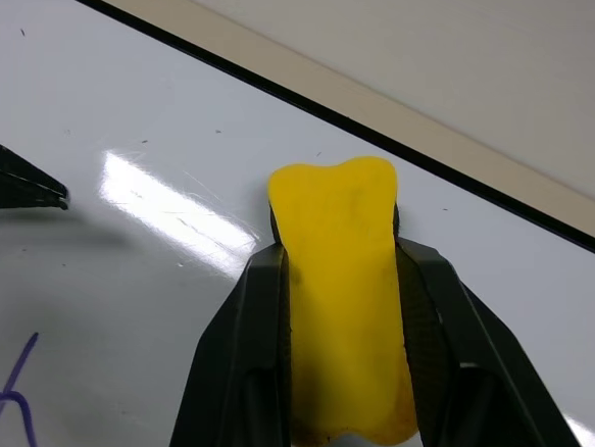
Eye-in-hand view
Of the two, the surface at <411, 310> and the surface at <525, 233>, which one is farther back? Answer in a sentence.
Of the surface at <411, 310> and the surface at <525, 233>, the one with the larger depth is the surface at <525, 233>.
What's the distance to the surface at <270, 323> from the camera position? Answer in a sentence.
The surface at <270, 323> sits 6.9 cm from the camera.
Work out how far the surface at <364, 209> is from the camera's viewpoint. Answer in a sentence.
From where the picture was taken, the surface at <364, 209> is about 10.2 cm away.
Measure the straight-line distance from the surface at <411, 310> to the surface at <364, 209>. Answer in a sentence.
As the crow flies, the surface at <411, 310> to the surface at <364, 209> is 2.9 cm.
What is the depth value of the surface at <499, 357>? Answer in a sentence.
Judging by eye, the surface at <499, 357> is 6.5 cm from the camera.
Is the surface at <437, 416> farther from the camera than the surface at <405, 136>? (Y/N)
N
